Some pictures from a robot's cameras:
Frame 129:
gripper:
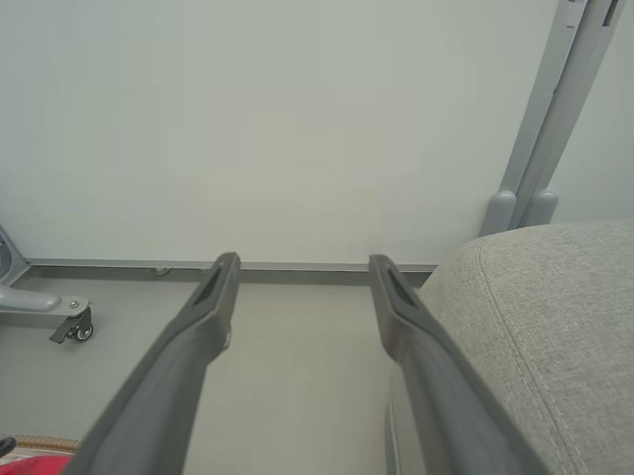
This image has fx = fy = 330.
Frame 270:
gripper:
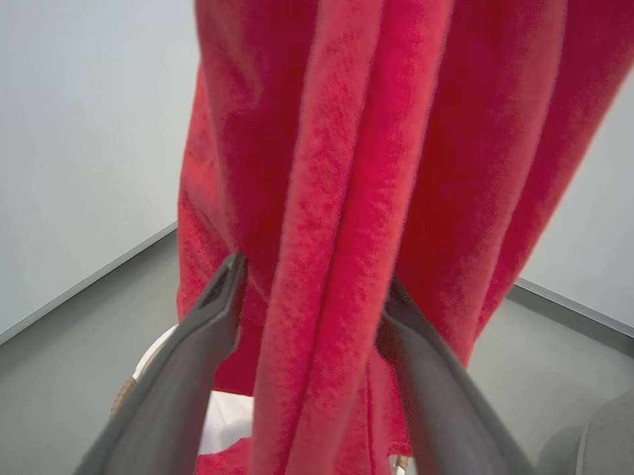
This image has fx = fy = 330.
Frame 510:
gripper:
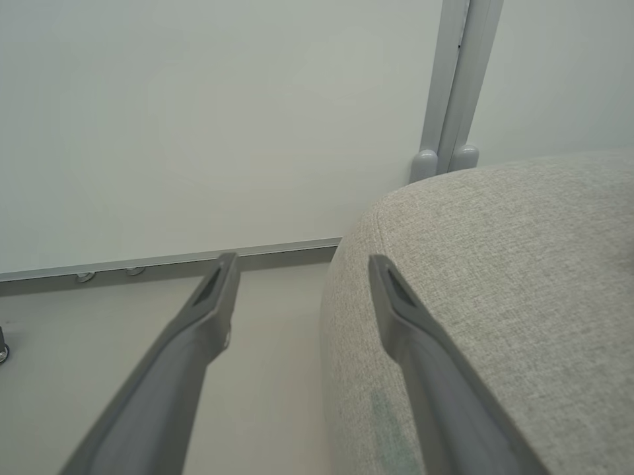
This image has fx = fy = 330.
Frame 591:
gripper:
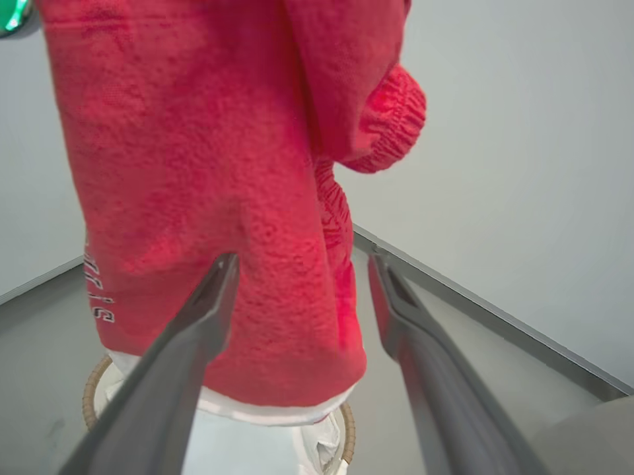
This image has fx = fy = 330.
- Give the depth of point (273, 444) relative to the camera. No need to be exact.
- 43 cm.
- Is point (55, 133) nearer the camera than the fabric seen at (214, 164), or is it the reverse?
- The fabric seen at (214, 164).
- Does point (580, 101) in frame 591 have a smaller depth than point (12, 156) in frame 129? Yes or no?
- Yes.
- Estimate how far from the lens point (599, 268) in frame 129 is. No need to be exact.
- 22 cm.
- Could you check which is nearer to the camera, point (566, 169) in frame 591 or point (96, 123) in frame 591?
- Point (96, 123) in frame 591.
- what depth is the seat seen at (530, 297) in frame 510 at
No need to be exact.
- 15 cm.
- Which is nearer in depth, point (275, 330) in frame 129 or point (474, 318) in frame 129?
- Point (474, 318) in frame 129.
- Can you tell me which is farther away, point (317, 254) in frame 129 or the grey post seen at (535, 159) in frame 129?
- Point (317, 254) in frame 129.
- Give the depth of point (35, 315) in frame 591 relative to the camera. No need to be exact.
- 55 cm.
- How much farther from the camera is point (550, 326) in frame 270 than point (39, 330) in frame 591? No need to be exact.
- 12 cm.
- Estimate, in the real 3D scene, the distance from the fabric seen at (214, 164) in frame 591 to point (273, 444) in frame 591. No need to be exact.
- 44 cm.
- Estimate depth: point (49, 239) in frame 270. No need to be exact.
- 46 cm.
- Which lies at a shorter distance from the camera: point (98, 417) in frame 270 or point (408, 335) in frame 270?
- Point (408, 335) in frame 270.
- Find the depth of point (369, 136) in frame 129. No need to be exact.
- 48 cm.
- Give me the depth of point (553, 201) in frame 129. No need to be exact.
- 52 cm.
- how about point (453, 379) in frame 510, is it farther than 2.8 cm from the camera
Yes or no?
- Yes.
